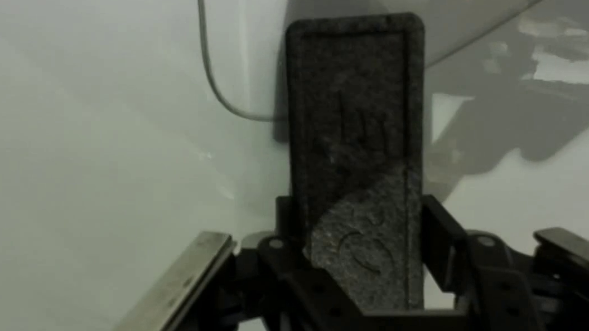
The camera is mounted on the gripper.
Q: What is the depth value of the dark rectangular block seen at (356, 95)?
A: 15.1 centimeters
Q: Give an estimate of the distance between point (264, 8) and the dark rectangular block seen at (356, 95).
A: 5.5 centimeters
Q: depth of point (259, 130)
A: 18.7 centimeters
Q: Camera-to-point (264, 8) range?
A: 16.9 centimeters
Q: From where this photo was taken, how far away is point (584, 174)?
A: 19.0 centimeters
